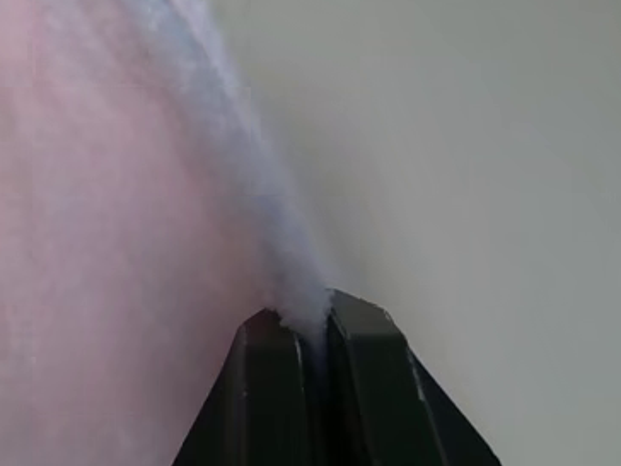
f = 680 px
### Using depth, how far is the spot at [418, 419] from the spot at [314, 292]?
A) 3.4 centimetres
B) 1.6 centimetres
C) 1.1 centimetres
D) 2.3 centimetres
A

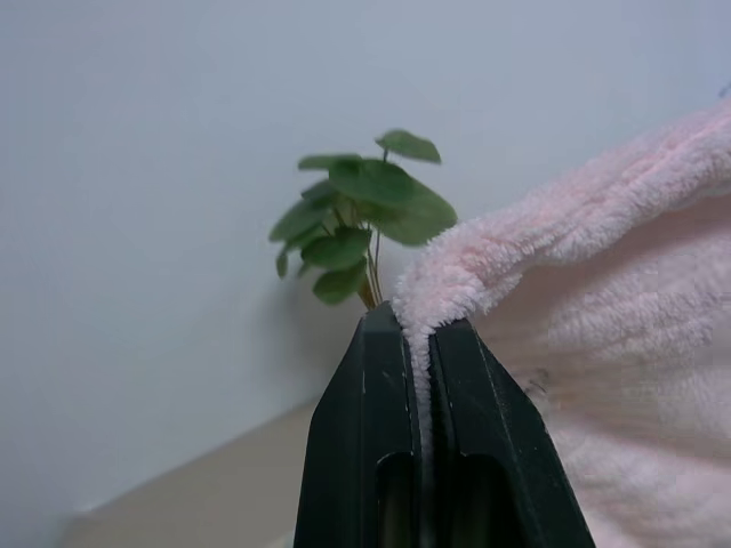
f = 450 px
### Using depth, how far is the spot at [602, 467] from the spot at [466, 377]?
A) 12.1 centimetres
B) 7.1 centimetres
B

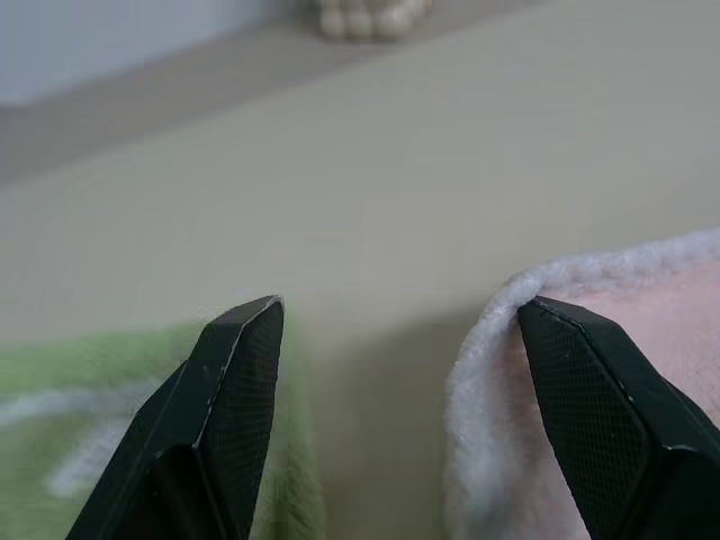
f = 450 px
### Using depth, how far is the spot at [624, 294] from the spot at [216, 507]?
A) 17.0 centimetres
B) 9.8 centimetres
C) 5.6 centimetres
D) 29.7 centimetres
B

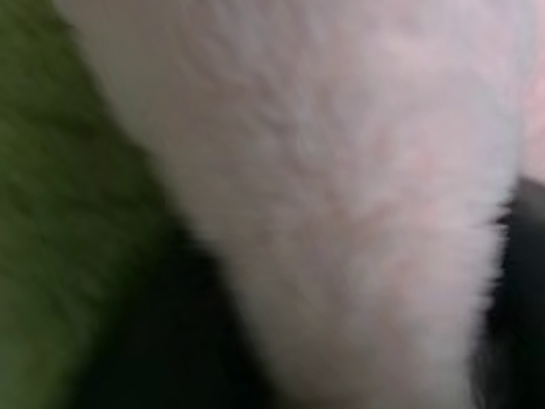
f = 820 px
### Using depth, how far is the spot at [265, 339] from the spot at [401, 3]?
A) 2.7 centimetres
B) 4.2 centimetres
A

